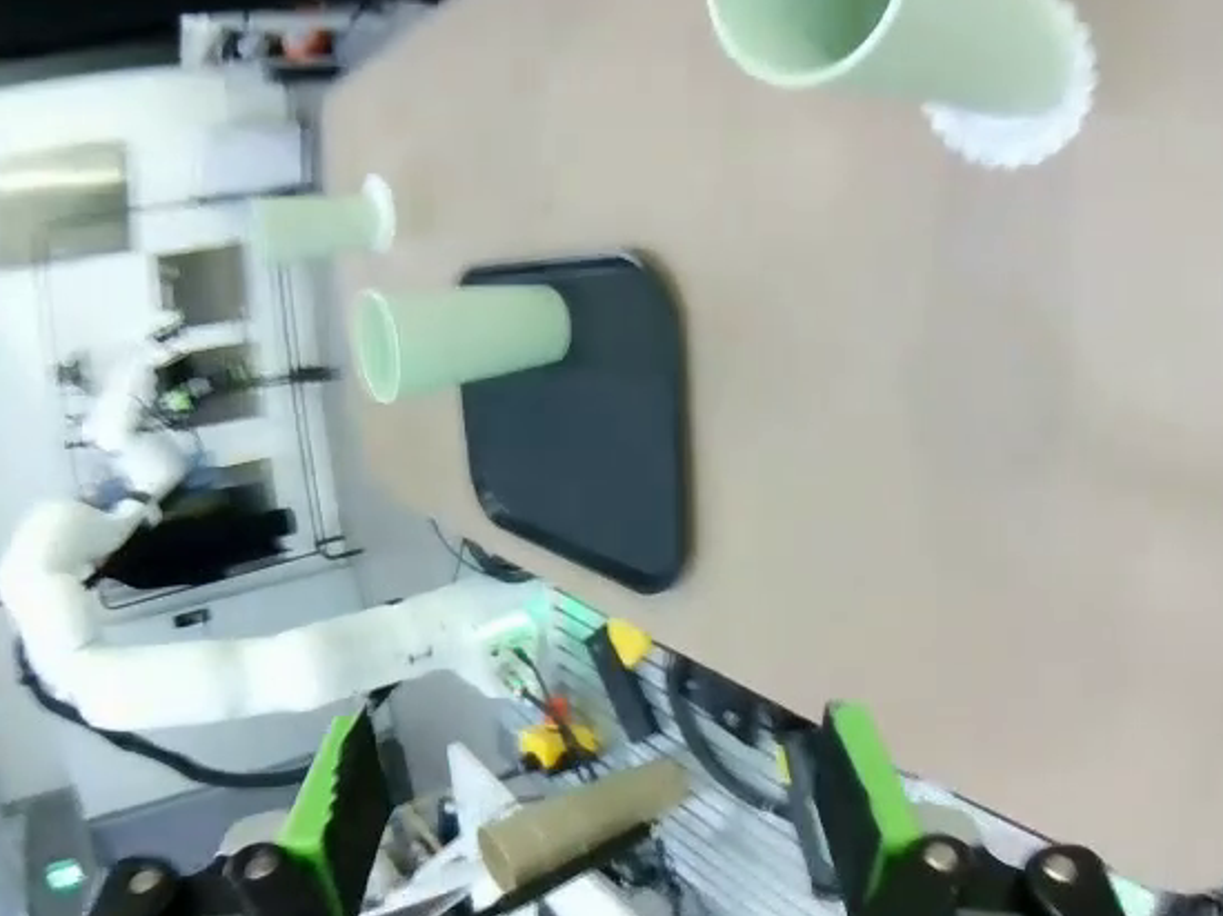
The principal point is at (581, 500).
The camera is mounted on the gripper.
### Locate the mint-green cup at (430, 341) in 3D relative to the camera. Output x, y, z in millimetres, where the axes are x right, y down, z forward.
-114, -124, 574

